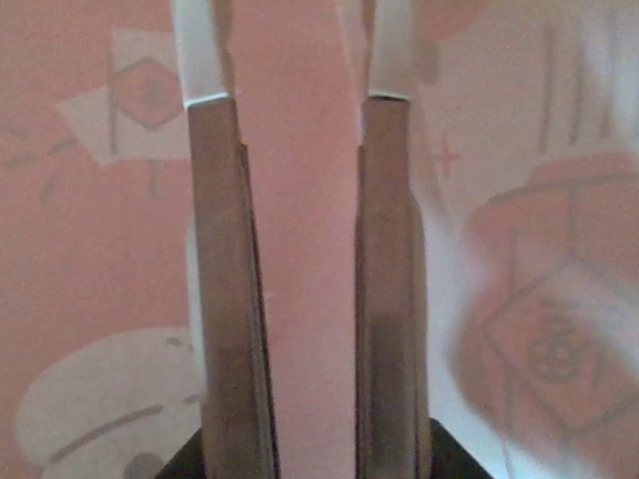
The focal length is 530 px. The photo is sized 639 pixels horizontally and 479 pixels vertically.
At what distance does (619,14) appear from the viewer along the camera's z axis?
0.135 metres

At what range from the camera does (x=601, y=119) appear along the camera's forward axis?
14.2cm

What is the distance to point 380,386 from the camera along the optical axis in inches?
2.84

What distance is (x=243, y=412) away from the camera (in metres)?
0.071

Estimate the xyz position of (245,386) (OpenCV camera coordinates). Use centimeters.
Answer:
(-1.0, 2.0, 7.1)

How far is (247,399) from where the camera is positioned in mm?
71

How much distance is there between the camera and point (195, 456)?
7.4cm

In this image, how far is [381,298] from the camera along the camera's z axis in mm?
74

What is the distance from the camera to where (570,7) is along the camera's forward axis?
142 millimetres

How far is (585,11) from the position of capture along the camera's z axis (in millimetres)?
140

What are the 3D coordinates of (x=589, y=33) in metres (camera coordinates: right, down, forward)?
(0.069, -0.053, 0.140)
